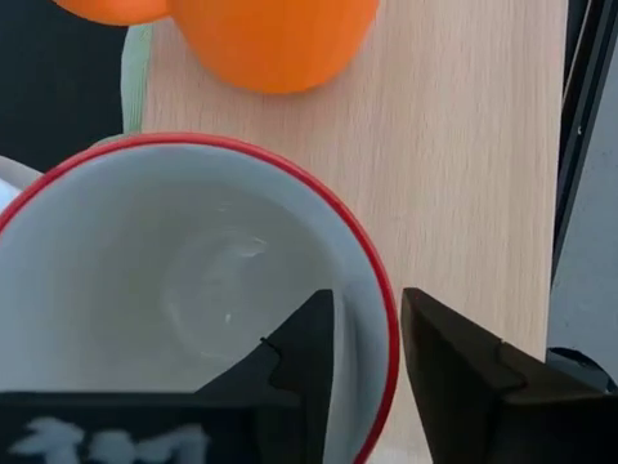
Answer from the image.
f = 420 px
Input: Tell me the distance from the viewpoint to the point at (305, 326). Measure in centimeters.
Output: The camera is 7.9 centimeters from the point at (305, 326).
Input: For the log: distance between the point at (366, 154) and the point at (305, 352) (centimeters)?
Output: Around 13.8 centimeters, point to point.
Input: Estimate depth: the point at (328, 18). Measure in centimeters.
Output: Estimated at 11.8 centimeters.
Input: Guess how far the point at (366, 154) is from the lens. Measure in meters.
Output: I'd estimate 0.193 meters.
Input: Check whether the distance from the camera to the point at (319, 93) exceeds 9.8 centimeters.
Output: yep
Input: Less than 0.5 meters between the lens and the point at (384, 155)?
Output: yep
